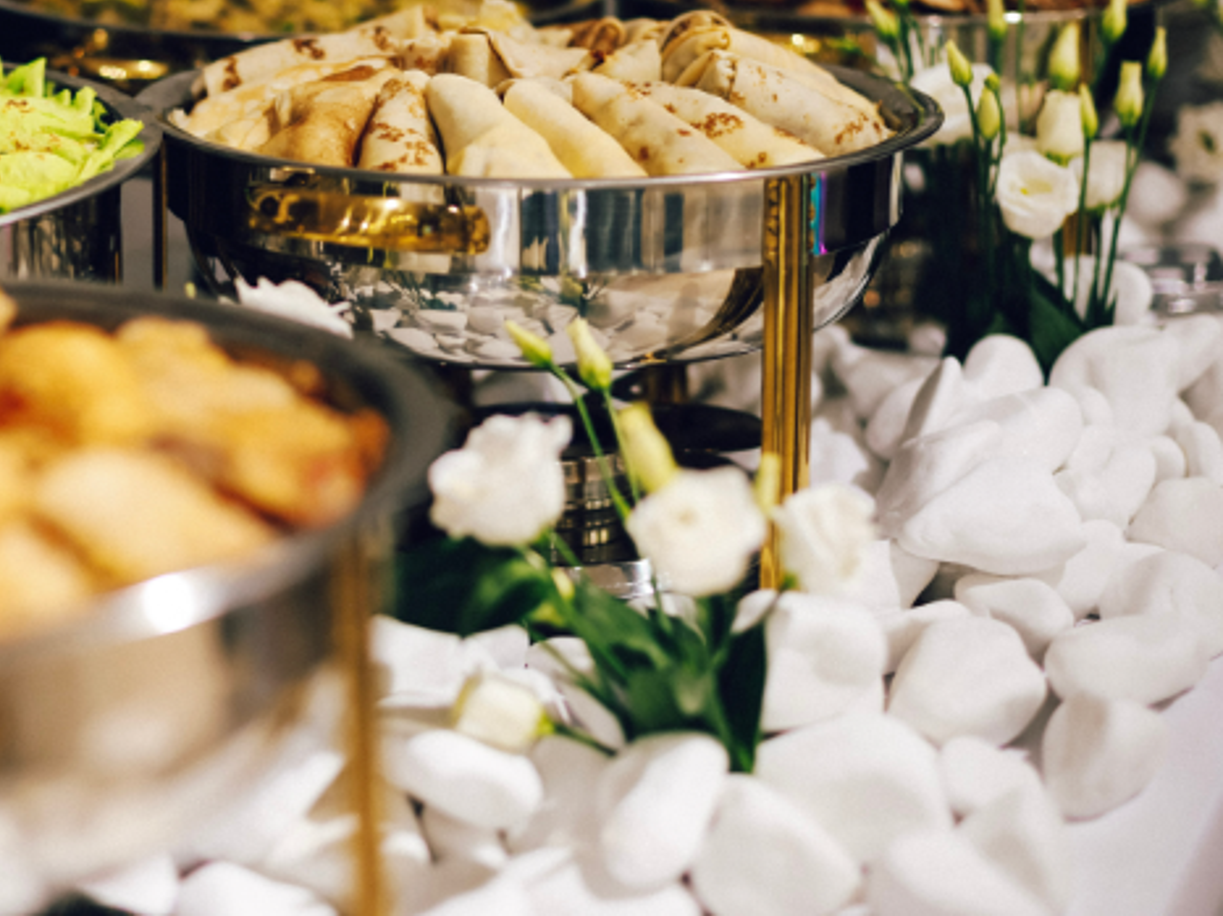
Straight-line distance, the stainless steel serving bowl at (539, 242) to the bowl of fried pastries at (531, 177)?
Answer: ~1.5 inches
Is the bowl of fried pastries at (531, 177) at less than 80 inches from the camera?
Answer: Yes.
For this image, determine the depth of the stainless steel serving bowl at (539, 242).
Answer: The stainless steel serving bowl at (539, 242) sits about 41.8 inches away.
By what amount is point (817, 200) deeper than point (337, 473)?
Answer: Close to 12.0 inches.
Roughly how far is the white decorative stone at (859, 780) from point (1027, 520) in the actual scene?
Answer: Roughly 8.9 inches in a straight line.
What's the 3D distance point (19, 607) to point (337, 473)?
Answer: roughly 4.8 inches
